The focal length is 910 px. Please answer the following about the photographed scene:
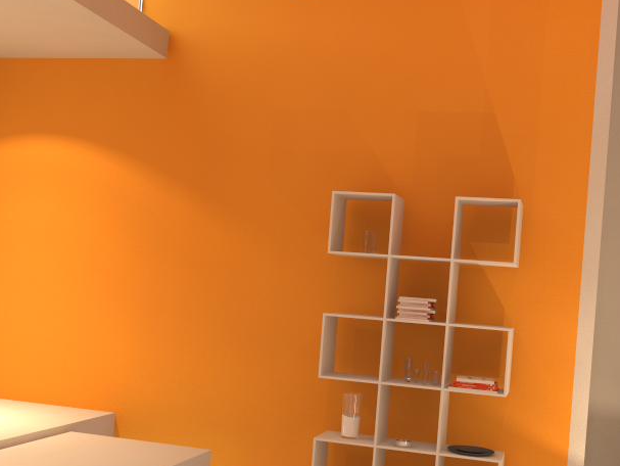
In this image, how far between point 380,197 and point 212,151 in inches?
53.2

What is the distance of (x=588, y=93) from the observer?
5.84 meters

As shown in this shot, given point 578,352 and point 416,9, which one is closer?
point 578,352

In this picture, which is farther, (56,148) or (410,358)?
(56,148)

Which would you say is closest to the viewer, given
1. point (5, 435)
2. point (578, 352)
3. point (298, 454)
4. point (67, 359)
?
point (5, 435)

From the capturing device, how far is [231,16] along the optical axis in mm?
6546

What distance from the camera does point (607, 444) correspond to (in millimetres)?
6105

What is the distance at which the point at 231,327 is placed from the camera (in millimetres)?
6367

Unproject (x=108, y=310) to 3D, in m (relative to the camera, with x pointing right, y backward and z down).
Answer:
(-1.48, -6.63, 0.57)

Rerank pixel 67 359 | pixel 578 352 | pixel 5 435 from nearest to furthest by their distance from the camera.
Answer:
pixel 5 435, pixel 578 352, pixel 67 359

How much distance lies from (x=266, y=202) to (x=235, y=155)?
41cm

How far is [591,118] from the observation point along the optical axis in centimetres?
582

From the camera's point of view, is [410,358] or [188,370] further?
[188,370]

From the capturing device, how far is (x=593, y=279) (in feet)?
18.8

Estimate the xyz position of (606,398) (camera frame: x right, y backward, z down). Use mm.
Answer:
(2020, -6129, 1125)

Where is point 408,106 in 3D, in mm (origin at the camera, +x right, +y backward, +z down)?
(659, -6149, -844)

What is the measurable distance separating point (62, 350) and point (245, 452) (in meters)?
1.61

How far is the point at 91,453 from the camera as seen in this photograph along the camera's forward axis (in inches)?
208

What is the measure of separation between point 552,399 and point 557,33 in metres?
2.35

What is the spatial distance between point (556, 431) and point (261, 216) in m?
2.44

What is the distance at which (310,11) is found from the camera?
6389 mm

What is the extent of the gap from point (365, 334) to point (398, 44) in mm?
1972

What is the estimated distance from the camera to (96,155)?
6755 millimetres
